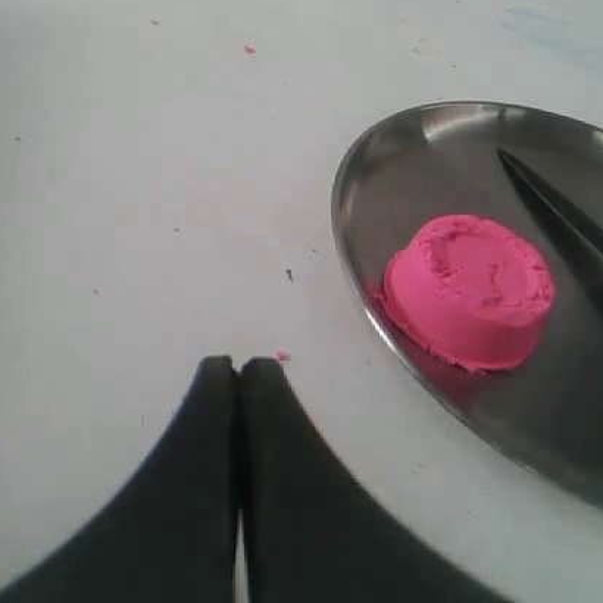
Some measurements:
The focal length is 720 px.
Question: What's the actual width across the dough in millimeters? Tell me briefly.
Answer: Edge to edge, the dough spans 69 millimetres.

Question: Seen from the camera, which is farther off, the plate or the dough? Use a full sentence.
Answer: Checking the plate against the dough, the farther from the camera turns out to be the plate.

